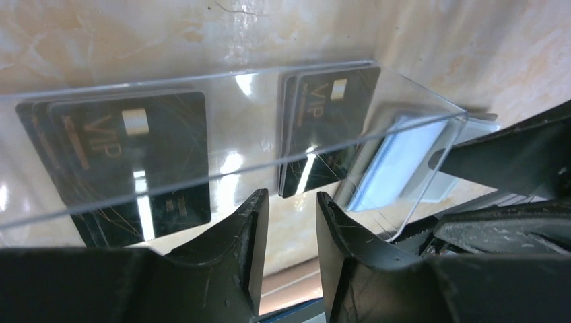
Quick one: depth of pixel column 532, row 136 (cm)? 15.2 cm
Which has the larger depth value, pixel column 157, row 19 or pixel column 310, row 101? pixel column 310, row 101
Which is more close to camera, pixel column 47, row 28 or pixel column 171, row 245? pixel column 47, row 28
What is the distance between the camera and pixel column 28, row 22 (cm)? 8.9 cm
What is the Euclidean distance between pixel column 109, row 140 and pixel column 157, row 19 (cm)? 5.2 cm
Need depth of pixel column 109, row 140 from the camera. Measure in cm. 11.9 cm
